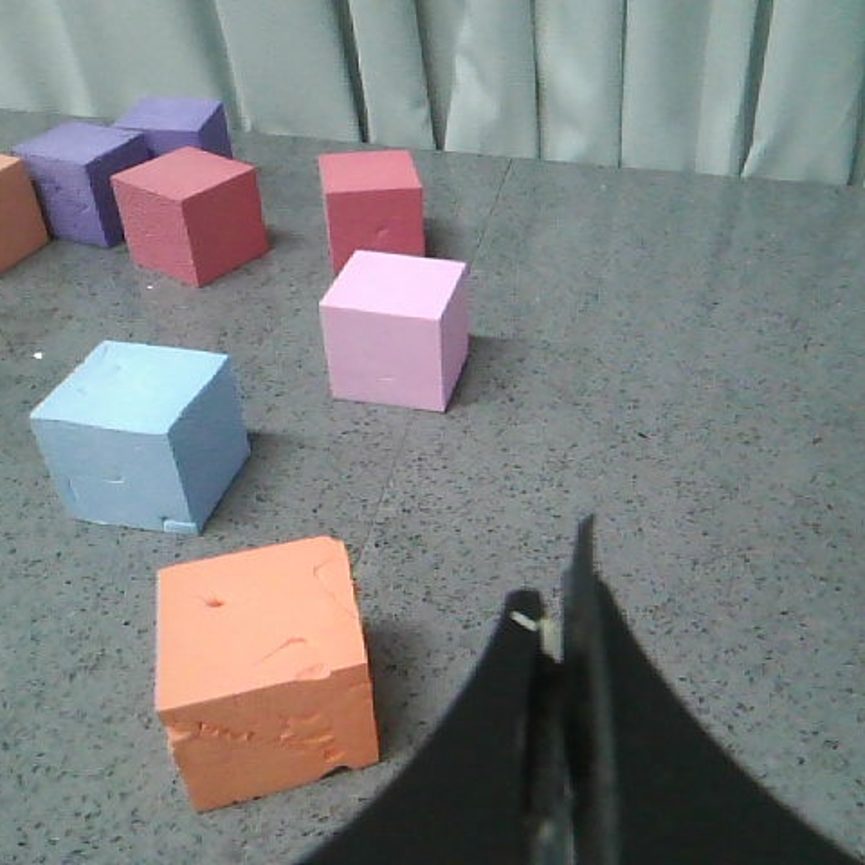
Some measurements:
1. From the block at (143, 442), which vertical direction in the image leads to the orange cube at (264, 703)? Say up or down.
down
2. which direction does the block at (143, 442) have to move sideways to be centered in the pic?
right
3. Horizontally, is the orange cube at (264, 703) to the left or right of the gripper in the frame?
left
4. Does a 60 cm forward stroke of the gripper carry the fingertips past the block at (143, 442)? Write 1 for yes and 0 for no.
1
